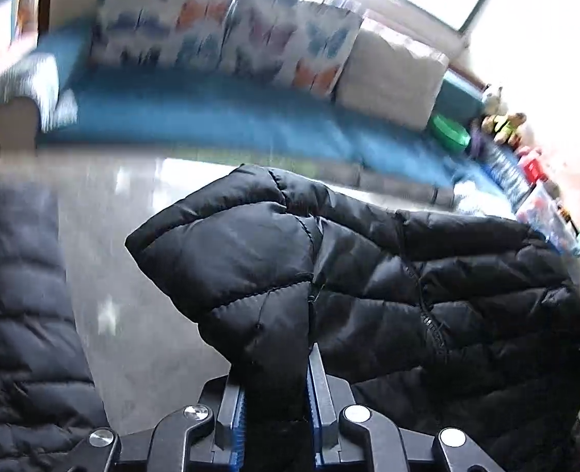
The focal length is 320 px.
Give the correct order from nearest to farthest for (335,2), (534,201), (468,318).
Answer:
(468,318) → (335,2) → (534,201)

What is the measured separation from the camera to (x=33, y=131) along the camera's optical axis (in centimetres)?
61.4

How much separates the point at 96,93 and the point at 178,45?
1.210 feet

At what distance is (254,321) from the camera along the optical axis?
0.10 meters

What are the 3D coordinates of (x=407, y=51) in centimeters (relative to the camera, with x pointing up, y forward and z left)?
(86.0, 121.3, -54.5)

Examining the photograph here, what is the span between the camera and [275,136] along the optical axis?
0.99 metres

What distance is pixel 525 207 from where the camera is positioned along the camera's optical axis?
1.32m

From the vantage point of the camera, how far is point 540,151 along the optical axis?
54.33 inches

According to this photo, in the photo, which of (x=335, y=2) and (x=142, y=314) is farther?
(x=335, y=2)

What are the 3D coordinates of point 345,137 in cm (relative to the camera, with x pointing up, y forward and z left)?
(38.2, 117.1, -21.6)

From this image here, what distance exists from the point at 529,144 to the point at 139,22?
2.08 meters

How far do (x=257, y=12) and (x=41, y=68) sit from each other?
79.1 cm

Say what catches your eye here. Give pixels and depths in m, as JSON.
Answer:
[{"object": "grey quilted bed", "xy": [155, 333], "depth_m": 0.231}, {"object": "large black quilted puffer jacket", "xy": [408, 292], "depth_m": 0.207}]

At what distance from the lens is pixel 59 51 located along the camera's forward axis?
27.90 inches

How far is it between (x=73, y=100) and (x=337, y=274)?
1.06 m

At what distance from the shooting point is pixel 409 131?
57.35 inches

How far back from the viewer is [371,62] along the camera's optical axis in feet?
4.00

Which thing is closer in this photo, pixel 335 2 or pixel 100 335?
pixel 100 335
